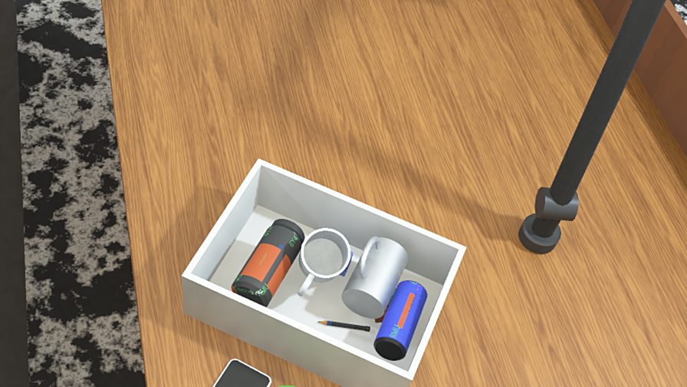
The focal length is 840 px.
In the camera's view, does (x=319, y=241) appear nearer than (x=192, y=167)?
Yes

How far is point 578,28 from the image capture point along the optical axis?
6.349 feet

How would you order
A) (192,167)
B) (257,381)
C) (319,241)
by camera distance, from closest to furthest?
(257,381) → (319,241) → (192,167)

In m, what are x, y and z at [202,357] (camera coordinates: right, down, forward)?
(-0.224, 0.260, 1.338)

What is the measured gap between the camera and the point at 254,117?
1648 millimetres

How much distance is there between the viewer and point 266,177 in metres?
1.45

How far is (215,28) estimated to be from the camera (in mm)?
1782

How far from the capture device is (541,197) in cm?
146.6

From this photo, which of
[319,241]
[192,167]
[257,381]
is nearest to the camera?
[257,381]

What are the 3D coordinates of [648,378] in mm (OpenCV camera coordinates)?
(513, 312, 1420)

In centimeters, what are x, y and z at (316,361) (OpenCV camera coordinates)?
(-4.2, 26.1, 131.2)

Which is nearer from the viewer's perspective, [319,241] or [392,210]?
[319,241]

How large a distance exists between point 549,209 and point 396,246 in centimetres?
27.8

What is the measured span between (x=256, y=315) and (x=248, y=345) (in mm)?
101

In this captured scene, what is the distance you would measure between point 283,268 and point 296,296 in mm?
98

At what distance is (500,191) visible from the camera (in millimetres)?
1619

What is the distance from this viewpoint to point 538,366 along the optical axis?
140.7cm

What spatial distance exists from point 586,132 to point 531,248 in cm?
28.2

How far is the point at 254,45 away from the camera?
1.77 metres

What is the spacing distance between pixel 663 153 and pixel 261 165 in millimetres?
855

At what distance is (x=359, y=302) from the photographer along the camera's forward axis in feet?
4.46

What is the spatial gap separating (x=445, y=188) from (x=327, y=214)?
270mm
